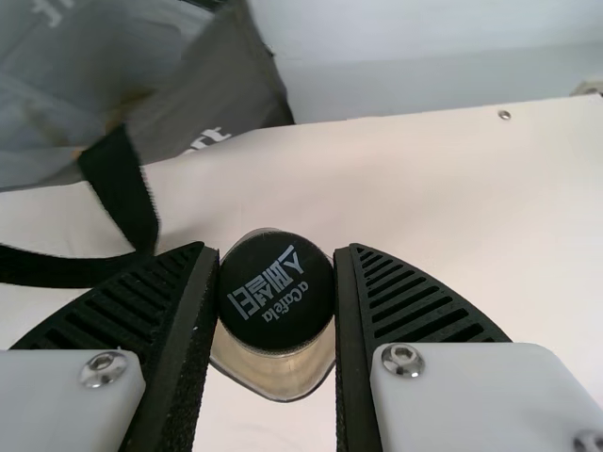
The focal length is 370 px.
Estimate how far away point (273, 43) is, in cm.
53.4
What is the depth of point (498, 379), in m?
0.06
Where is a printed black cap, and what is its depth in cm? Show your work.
Location: (275, 282)
Edge pixels: (275, 230), (275, 351)
Apparent size = 351 - 230 = 121 px
True size ≈ 3.8 cm
Depth = focal length × true size / apparent size = 370 × 3.8 / 121 = 11.6 cm
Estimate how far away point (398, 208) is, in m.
0.38
